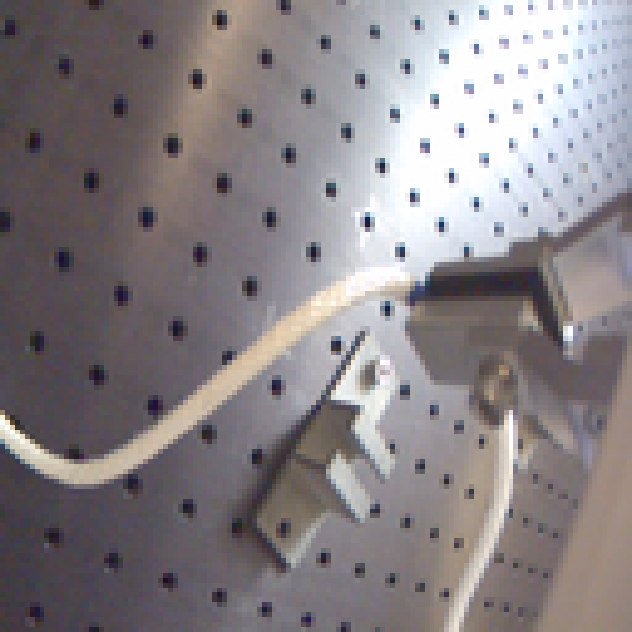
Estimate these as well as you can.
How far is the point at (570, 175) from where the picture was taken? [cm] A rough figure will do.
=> 37 cm
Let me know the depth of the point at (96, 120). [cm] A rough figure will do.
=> 18 cm
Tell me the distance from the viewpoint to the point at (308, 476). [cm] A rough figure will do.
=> 22 cm
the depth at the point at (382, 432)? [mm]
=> 259 mm
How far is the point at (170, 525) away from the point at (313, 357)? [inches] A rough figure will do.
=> 3 in
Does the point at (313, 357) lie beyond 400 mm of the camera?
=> no
